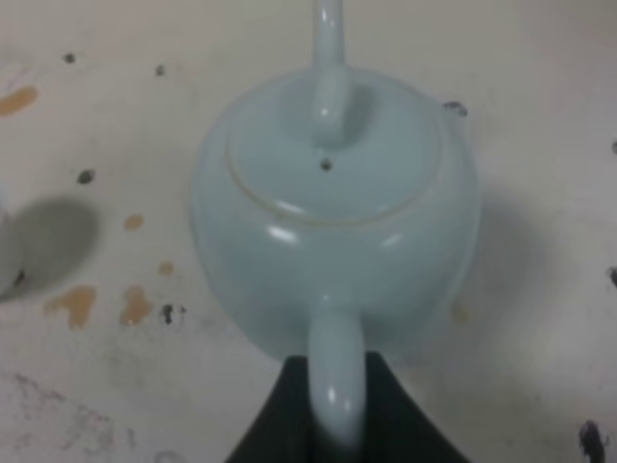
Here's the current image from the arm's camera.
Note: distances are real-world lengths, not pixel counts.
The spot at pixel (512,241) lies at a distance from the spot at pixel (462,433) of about 8.0 cm.
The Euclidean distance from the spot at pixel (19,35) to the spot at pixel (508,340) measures 36.2 cm.
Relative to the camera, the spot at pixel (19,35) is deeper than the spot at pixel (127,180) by 10.2 cm.
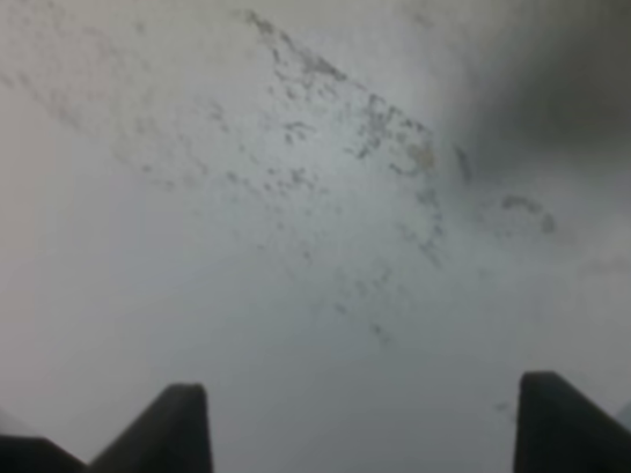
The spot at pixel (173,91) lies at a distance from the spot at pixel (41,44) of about 4.0 cm.
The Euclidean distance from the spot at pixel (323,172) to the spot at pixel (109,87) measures 6.2 cm.
